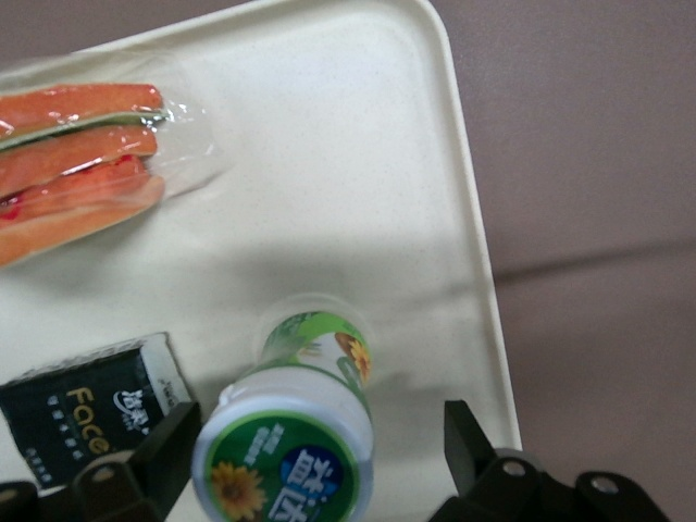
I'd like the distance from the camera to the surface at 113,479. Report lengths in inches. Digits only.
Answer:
3.7
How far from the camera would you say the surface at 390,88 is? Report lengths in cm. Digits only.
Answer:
17.7
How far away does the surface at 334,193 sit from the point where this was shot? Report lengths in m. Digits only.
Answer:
0.187
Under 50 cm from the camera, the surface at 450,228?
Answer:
yep
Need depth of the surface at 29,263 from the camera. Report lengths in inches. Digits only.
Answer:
7.8
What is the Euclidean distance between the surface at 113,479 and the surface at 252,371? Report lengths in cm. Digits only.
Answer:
4.7
